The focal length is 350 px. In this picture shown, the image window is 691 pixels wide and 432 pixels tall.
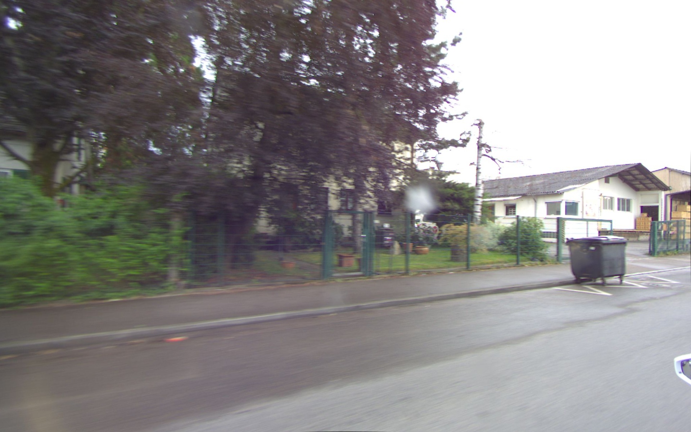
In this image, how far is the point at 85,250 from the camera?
21.2ft

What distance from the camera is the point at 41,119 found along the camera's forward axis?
10153mm

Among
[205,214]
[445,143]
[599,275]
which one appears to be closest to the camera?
[205,214]

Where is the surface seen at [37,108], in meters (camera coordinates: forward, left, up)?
(10.33, 9.04, 3.09)

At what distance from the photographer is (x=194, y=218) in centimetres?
786

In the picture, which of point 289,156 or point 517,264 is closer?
point 289,156

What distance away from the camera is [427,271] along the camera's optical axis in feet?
33.9

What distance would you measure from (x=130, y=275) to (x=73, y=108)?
6.19m

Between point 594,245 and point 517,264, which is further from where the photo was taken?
point 517,264

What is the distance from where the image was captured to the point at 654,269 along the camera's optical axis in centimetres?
1263

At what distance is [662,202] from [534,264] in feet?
123

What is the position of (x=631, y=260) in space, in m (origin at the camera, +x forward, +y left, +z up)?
(14.63, -11.71, -1.65)

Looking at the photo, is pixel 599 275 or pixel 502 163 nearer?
pixel 599 275

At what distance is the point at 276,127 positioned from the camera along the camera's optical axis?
730 centimetres

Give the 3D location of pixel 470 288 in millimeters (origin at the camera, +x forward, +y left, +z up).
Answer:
(8211, -2841, -1550)

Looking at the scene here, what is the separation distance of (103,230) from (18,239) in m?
1.60

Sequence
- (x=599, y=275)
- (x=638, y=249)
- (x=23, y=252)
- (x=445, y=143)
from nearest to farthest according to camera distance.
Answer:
(x=23, y=252)
(x=599, y=275)
(x=445, y=143)
(x=638, y=249)

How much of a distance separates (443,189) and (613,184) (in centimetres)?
2785

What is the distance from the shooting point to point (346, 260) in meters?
11.1

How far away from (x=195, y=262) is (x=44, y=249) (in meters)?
2.62

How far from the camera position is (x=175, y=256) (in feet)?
23.2

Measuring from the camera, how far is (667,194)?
38.0m

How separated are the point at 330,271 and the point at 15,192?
6.26m
